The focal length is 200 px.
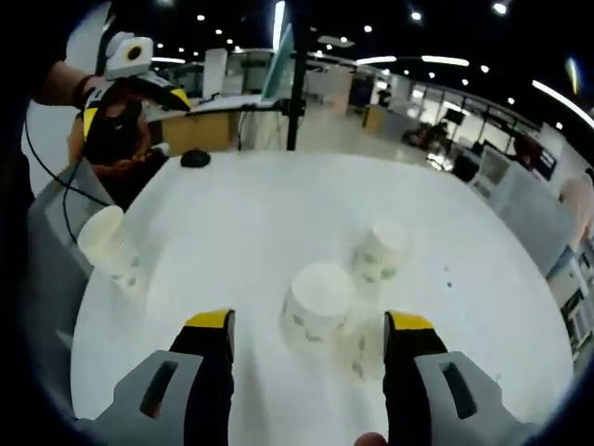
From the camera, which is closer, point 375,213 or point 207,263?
point 207,263

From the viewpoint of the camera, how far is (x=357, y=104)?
451.2 centimetres

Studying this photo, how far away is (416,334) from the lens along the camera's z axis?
0.072 meters

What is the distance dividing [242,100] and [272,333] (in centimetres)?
61.1

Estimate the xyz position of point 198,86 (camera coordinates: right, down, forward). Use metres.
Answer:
(-3.080, -3.989, 3.935)

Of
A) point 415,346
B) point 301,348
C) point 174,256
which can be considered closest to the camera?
point 415,346

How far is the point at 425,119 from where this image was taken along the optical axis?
12.525 ft

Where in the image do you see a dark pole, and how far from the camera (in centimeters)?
[297, 84], 54.2 centimeters

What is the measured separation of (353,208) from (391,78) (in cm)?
576.5

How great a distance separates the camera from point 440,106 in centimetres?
344.7

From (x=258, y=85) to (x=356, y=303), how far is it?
590.1cm

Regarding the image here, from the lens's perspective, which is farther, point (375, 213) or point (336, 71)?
point (336, 71)

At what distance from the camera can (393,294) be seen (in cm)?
23.7

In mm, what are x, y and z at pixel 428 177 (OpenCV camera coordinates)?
(463, -190, 632)

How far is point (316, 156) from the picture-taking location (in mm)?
575

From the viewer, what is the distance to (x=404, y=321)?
87 millimetres

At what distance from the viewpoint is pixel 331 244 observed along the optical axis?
29.6 centimetres

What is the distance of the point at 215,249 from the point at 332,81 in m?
5.702

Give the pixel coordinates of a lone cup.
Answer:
(107,246)
